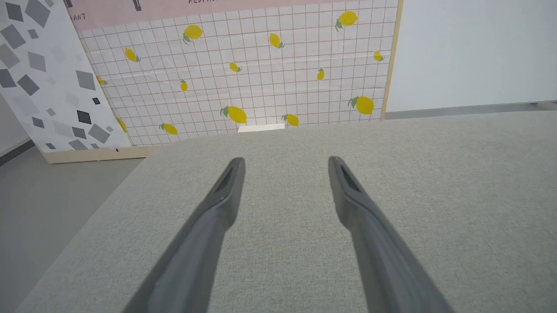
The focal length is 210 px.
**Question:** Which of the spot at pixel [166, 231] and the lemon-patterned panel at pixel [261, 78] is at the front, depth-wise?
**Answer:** The spot at pixel [166, 231]

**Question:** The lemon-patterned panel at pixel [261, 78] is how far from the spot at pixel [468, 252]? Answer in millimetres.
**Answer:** About 845 millimeters

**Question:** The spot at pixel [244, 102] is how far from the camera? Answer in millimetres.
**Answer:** About 958 millimeters

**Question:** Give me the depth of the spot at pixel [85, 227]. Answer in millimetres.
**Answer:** About 309 millimeters

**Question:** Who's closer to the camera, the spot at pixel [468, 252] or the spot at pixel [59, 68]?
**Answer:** The spot at pixel [468, 252]

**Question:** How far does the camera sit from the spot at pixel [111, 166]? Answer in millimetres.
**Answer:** About 1090 millimeters

